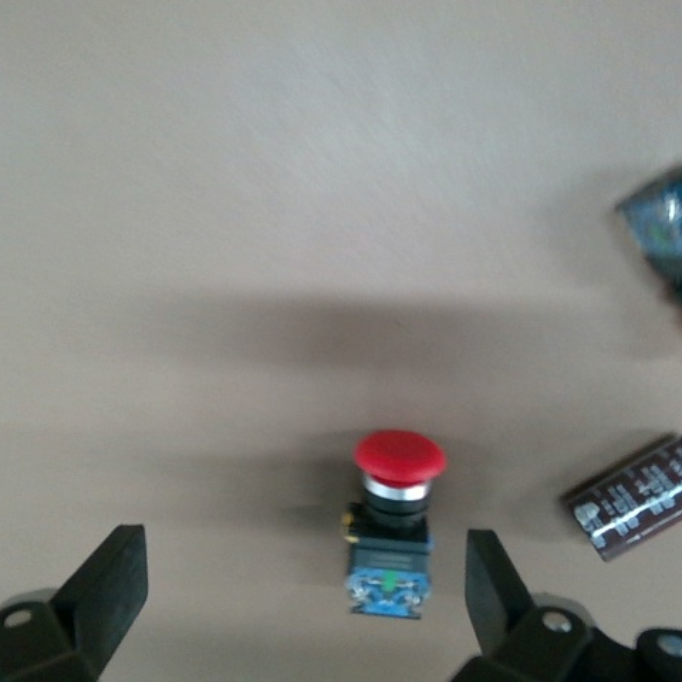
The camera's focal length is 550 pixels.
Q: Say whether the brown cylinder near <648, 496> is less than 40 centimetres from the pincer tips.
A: Yes
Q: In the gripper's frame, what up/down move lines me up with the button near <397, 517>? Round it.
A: Down by 2 centimetres
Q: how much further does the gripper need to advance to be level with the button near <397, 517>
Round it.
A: 6 centimetres
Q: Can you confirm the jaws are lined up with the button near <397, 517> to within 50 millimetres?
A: Yes
